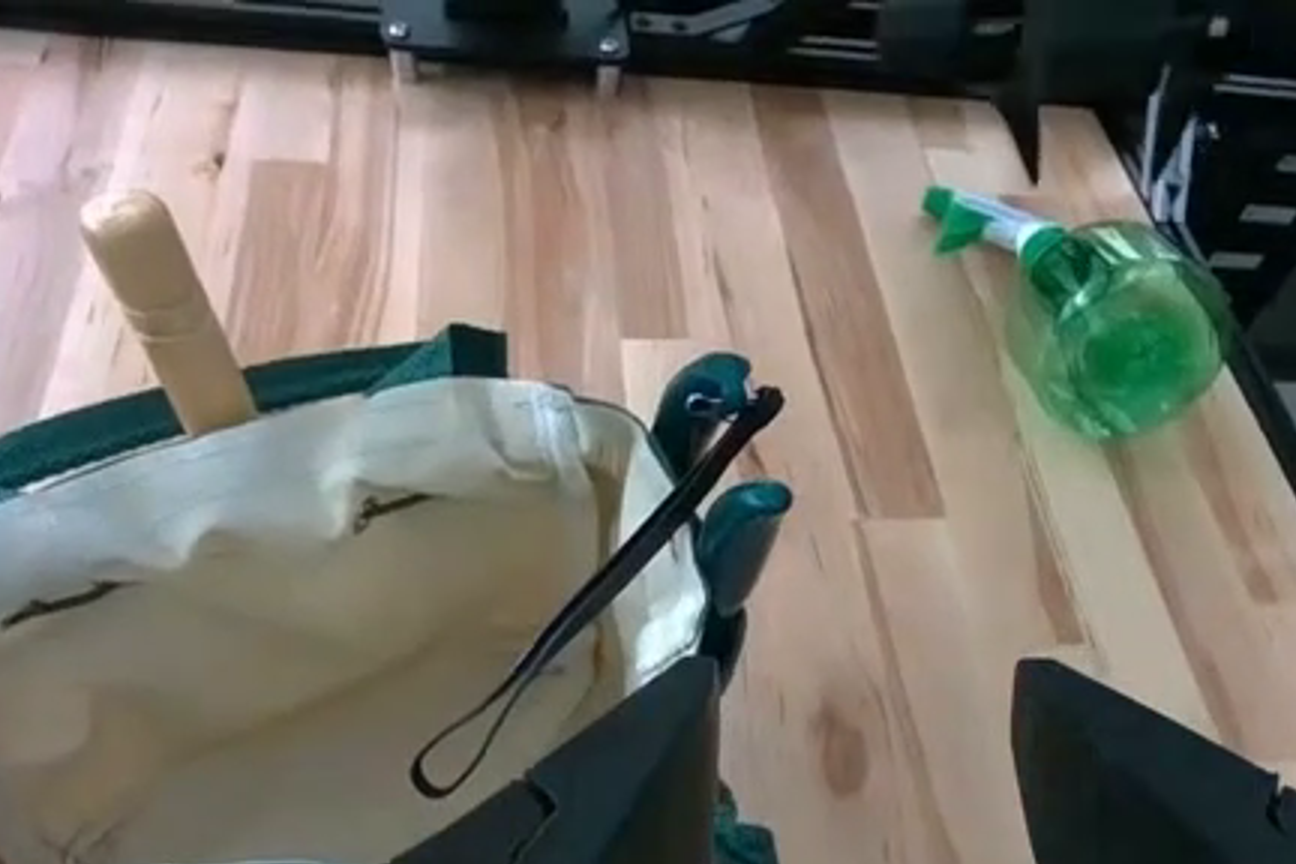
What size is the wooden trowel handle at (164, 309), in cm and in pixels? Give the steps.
Real size: about 5.6 cm
Edges: (111, 193), (218, 427)
Apparent size = sqrt((218 - 111)^2 + (427 - 193)^2) = 257 px
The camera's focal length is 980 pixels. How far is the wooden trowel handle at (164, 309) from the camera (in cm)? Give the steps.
Distance = focal length * real size / apparent size = 980 * 5.6 / 257 = 21.4 cm
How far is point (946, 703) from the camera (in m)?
0.377
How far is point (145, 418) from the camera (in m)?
0.233
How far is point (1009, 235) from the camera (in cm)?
51.0
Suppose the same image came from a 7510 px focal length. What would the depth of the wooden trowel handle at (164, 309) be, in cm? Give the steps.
Distance = focal length * real size / apparent size = 7510 * 5.6 / 257 = 163.6 cm
